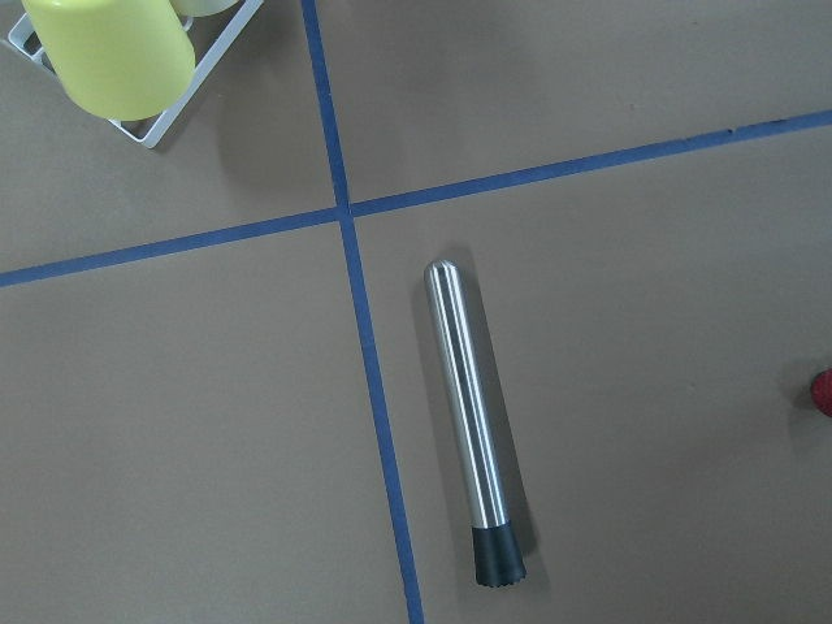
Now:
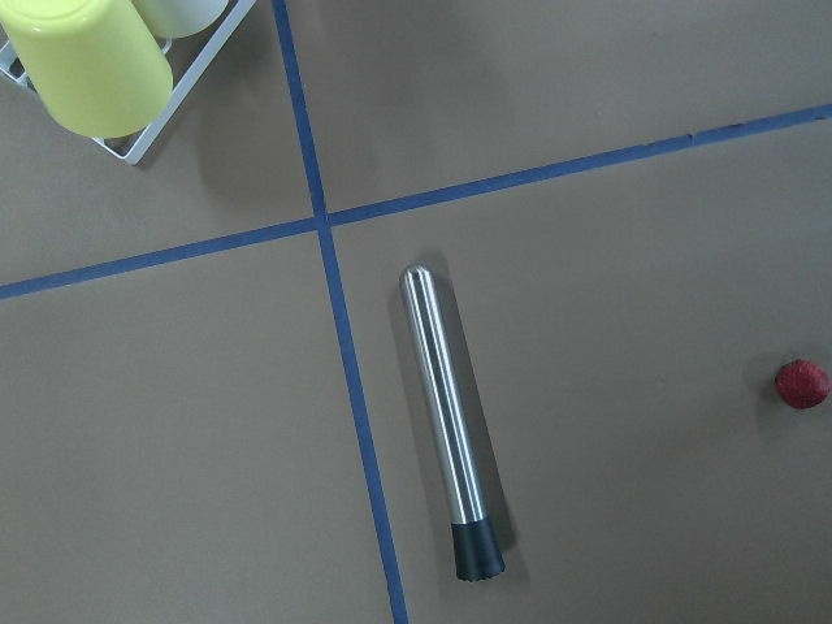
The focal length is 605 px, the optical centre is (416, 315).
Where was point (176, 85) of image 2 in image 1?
[197, 65]
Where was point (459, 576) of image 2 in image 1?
[479, 581]
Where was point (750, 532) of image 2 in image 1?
[780, 543]
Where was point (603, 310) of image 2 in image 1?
[635, 310]
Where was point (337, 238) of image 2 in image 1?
[359, 229]
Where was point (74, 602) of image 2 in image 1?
[84, 596]
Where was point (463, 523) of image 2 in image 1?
[484, 527]
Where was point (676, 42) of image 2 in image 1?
[719, 32]
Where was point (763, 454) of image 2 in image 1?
[796, 464]
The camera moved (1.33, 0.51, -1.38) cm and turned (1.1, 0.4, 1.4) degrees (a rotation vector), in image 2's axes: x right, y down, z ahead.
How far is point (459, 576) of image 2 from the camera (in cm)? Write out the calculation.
Match in image 1: (479, 581)
Lens distortion: small
Corrected for the turn = (479, 581) rotated by (-1.1, -0.4, -1.4) degrees = (482, 593)
Parallax in x = 482 − 459 = 23 px
Pixels from centre = 482 − 416 = 66 px
Depth = (focal length × move right − pixels from centre × move ahead) / parallax = (605 × 1.33 − 66 × (-1.38)) / 23 = (804.65 − (-91.08)) / 23 = 895.73 / 23 = 38.9 cm
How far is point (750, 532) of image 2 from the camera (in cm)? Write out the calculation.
Match in image 1: (780, 543)
Lens distortion: small
Corrected for the turn = (780, 543) rotated by (-1.1, -0.4, -1.4) degrees = (783, 546)
Parallax in x = 783 − 750 = 33 px
Pixels from centre = 783 − 416 = 367 px
Depth = (focal length × move right − pixels from centre × move ahead) / parallax = (605 × 1.33 − 367 × (-1.38)) / 33 = (804.65 − (-506.46)) / 33 = 1311.11 / 33 = 39.7 cm
